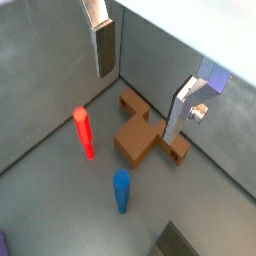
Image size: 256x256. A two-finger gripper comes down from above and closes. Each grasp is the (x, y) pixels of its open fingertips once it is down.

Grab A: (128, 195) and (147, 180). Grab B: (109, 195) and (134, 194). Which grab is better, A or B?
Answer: B

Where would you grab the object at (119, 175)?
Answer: [[107, 191], [136, 190]]

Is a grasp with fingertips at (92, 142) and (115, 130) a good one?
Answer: No

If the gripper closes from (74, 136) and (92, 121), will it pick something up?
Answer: Yes

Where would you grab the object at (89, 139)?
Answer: [[71, 133], [95, 124]]

